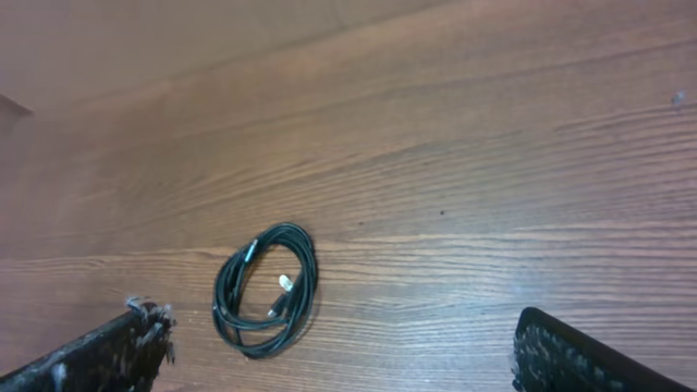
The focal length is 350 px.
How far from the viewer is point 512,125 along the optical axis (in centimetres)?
40.7

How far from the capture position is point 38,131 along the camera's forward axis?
816 millimetres

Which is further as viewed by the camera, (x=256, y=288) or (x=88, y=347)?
(x=256, y=288)

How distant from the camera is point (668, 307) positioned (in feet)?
0.939

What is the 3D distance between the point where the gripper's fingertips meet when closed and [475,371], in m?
0.275

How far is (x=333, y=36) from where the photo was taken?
1.953 ft

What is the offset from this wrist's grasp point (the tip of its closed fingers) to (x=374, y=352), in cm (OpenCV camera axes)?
(2.8, 12.1, 25.4)

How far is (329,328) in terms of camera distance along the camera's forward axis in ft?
1.227

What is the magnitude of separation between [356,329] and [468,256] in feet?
0.449

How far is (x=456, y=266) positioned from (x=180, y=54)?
630 mm

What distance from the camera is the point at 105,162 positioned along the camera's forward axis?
661mm

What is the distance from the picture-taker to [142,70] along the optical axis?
71.3 centimetres

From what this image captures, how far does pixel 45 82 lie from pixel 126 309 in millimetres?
609

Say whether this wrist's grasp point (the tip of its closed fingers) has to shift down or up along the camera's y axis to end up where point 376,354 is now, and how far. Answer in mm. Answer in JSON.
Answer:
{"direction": "down", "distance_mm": 123}

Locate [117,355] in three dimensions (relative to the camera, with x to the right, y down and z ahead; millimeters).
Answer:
(-47, 33, 72)

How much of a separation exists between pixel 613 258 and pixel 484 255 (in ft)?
0.358

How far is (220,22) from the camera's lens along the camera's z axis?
602mm

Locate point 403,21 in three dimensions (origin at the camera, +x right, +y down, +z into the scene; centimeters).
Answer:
(9.1, -27.1, 55.2)

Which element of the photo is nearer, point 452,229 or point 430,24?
point 452,229

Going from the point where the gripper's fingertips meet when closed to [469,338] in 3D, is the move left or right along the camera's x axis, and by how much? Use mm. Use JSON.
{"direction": "right", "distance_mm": 115}

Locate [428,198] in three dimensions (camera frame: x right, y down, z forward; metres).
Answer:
(0.094, 0.005, 0.402)

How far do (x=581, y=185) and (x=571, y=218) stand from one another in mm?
37

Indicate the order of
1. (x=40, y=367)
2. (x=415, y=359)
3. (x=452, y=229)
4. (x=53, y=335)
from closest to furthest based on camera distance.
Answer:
1. (x=40, y=367)
2. (x=415, y=359)
3. (x=452, y=229)
4. (x=53, y=335)

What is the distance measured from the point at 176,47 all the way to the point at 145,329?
2.308 feet

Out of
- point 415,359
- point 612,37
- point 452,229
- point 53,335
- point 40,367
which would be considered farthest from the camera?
point 53,335

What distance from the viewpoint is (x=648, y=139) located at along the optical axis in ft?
1.144

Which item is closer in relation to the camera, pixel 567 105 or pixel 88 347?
pixel 88 347
